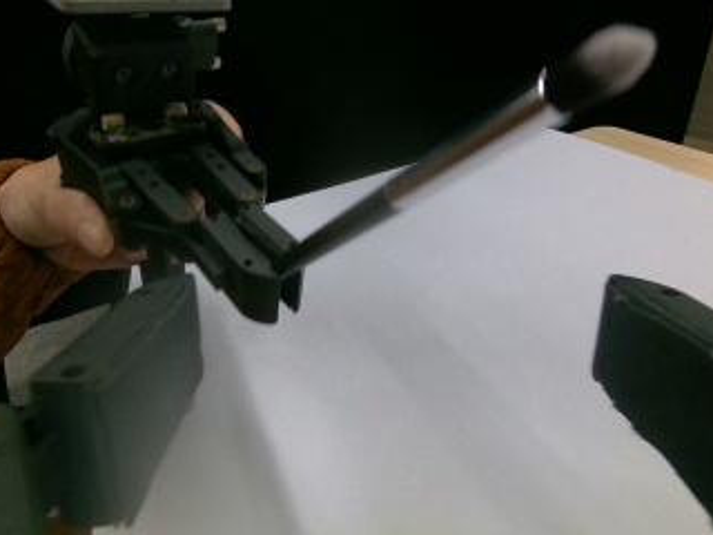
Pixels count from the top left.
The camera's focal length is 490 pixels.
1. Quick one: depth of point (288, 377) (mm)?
Roughly 298 millimeters.
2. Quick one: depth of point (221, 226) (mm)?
Roughly 174 millimeters.
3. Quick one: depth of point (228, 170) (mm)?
Roughly 205 millimeters.
